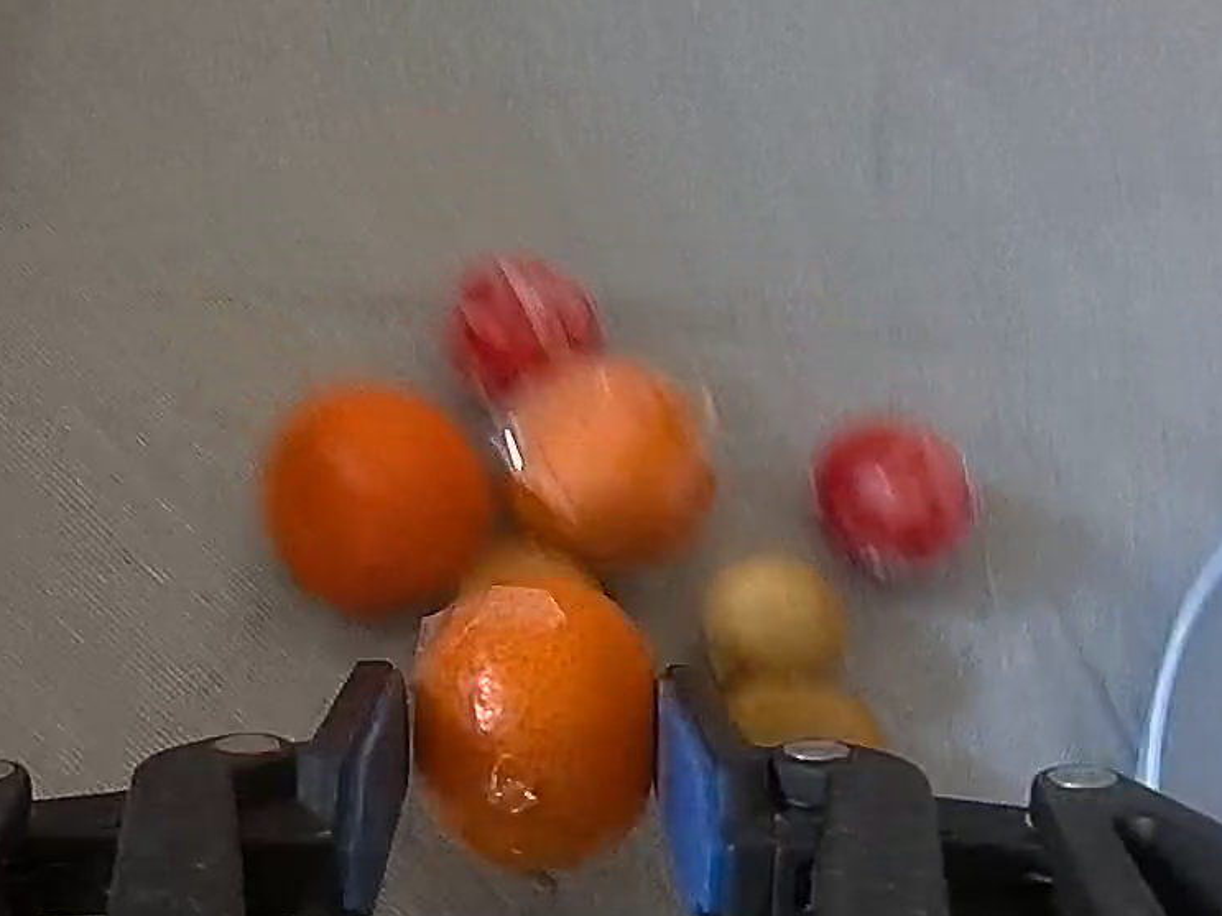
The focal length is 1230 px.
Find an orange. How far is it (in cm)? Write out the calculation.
Position in the image: (374, 492)
Edge pixels: (377, 385), (377, 615)
Apparent size = 615 - 385 = 230 px
Actual size: about 3.8 cm
Distance from the camera = focal length * actual size / apparent size = 1230 * 3.8 / 230 = 20.3 cm
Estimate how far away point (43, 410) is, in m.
0.223
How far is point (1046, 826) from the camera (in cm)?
8.8
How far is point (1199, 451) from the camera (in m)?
0.280
